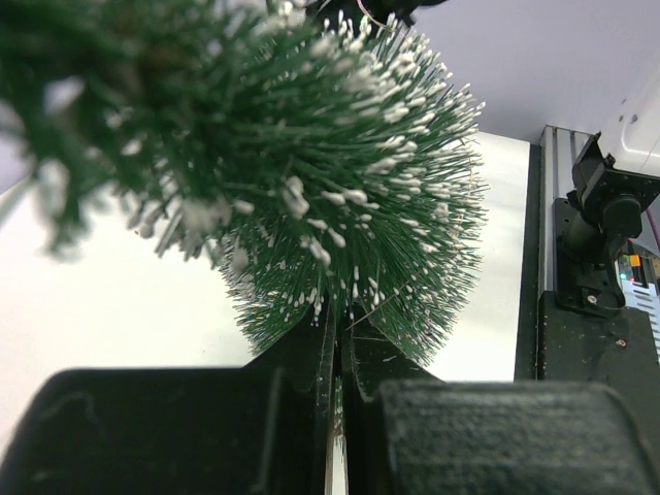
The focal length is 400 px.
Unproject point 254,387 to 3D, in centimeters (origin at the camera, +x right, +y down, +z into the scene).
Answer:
(-0.7, 1.1, 3.3)

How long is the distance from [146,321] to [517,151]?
611mm

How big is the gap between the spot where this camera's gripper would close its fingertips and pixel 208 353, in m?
0.304

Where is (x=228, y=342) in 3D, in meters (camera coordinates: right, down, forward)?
(-0.111, 0.099, 0.418)

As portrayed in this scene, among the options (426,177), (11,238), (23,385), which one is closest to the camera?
(426,177)

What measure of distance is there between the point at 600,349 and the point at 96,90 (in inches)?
19.39

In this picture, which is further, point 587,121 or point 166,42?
point 587,121

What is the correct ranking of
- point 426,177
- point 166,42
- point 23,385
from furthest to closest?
point 23,385 > point 426,177 > point 166,42

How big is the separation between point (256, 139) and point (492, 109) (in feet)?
2.454

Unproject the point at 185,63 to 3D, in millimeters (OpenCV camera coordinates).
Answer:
(-27, -34, 73)

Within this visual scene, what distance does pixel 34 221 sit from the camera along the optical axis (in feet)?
1.736

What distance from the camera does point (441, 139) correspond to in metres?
0.121

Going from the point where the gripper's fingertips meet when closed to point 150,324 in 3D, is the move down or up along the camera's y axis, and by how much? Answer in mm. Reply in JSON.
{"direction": "down", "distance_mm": 63}

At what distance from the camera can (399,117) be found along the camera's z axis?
0.349 feet

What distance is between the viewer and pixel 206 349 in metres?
0.413

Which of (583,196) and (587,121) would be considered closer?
(583,196)

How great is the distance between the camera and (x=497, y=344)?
425 millimetres

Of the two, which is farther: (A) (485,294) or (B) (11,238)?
(B) (11,238)

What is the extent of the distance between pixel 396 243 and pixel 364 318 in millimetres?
26

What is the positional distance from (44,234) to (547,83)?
791 millimetres

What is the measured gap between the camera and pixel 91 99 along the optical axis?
0.068 meters

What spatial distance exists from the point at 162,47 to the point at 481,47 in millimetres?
718

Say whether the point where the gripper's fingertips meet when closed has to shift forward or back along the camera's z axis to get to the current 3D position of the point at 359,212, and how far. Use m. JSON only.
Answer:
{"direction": "back", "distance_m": 0.044}

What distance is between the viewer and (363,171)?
0.101 m

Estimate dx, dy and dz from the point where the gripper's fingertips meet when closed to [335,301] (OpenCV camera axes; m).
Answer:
(-0.001, -0.003, -0.029)

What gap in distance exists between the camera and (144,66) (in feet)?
0.229

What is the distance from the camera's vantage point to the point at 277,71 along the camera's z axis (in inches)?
3.27
